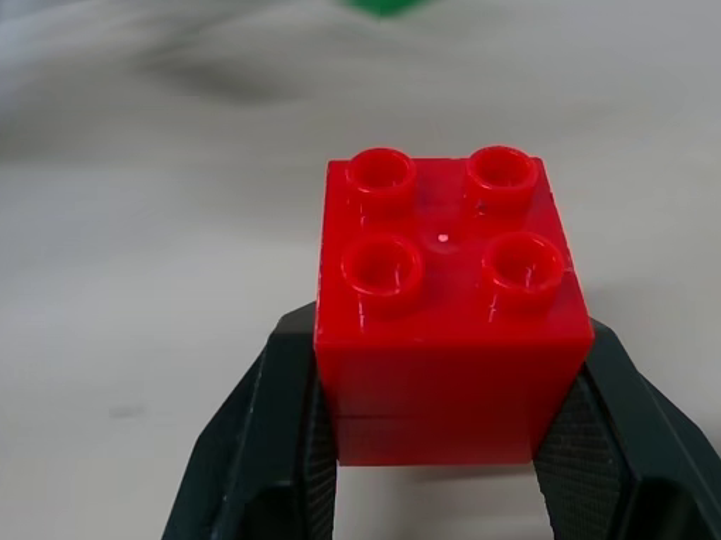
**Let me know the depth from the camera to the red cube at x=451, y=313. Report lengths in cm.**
6.5 cm

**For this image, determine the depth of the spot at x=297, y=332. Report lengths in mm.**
76 mm

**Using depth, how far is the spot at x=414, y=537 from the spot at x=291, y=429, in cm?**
3.3 cm

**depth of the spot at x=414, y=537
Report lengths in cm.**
8.2 cm

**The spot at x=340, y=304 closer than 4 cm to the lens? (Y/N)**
N

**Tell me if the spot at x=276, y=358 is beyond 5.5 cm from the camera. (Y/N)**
Y

